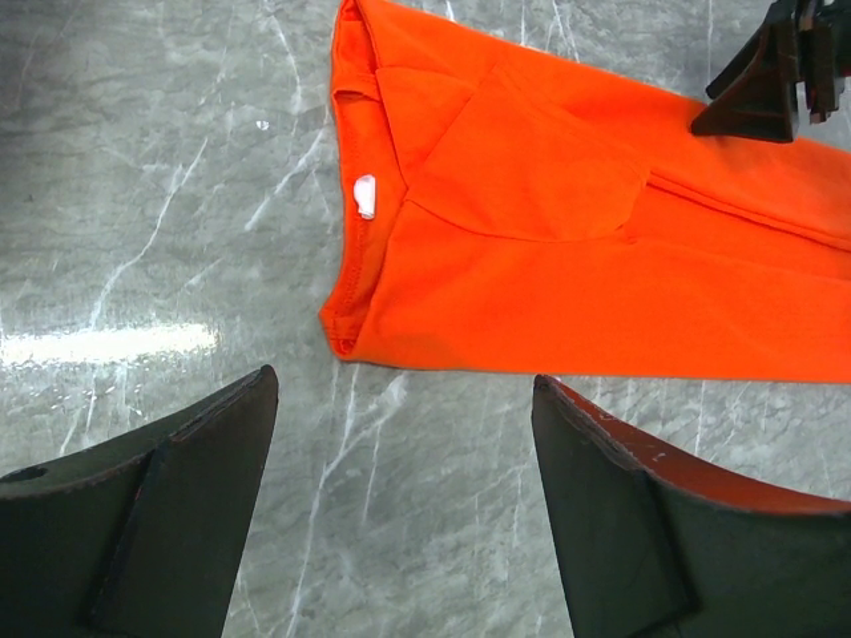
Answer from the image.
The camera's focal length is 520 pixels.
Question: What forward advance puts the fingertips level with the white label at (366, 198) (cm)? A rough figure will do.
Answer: 18 cm.

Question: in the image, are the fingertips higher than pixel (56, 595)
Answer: Yes.

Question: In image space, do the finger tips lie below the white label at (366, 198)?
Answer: Yes.

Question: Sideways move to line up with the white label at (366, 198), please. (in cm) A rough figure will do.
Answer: Left 3 cm.

